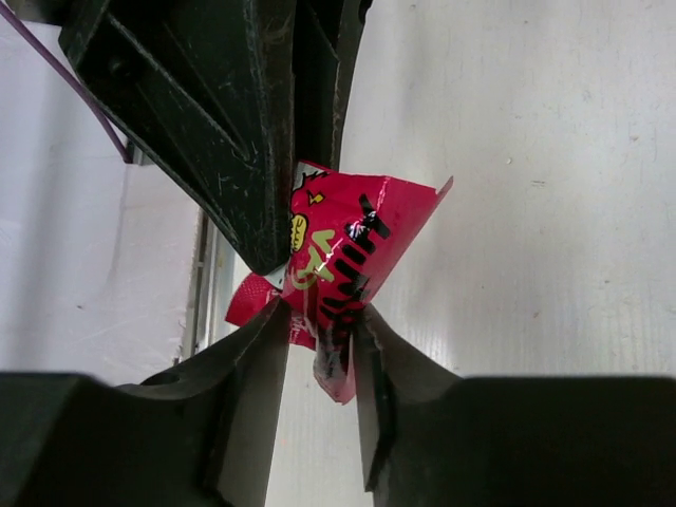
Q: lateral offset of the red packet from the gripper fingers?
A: 0.4 in to the right or so.
